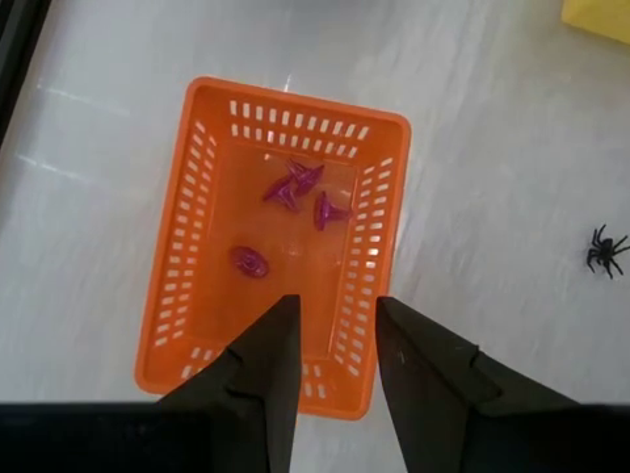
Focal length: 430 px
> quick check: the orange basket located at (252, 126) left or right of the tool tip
Left.
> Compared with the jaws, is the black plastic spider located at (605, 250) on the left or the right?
Right.
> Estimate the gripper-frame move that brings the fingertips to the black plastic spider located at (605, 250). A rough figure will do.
Right: 19 cm, then down: 5 cm, then forward: 16 cm.
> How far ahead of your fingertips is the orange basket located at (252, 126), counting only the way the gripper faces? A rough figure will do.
15 cm.
